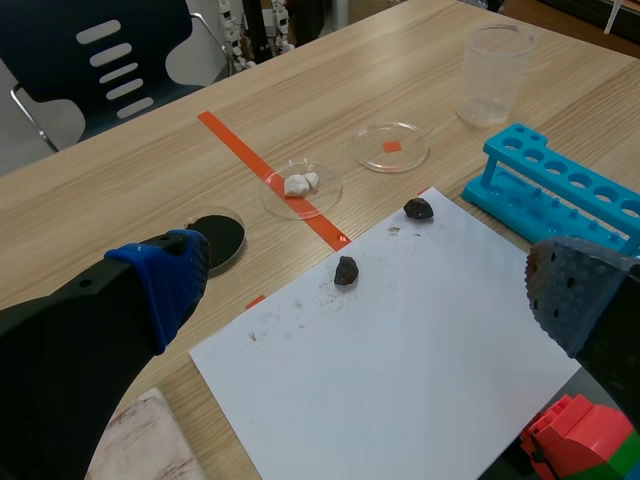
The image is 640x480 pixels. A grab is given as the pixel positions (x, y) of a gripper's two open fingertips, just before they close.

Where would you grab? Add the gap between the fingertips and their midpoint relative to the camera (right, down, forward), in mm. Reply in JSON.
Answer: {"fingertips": [[327, 270], [368, 280]], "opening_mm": 40, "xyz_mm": [22, 26, 367]}

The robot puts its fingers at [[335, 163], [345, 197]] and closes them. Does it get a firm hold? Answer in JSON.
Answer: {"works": false, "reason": "misses"}

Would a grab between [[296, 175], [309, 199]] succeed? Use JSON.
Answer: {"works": true}

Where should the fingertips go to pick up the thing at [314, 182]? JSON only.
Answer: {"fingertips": [[272, 192], [331, 180]]}

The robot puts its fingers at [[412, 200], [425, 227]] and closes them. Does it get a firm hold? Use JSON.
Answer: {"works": true}

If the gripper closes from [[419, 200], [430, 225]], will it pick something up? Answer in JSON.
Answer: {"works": true}

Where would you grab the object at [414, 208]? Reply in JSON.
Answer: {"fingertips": [[413, 196], [429, 231]]}

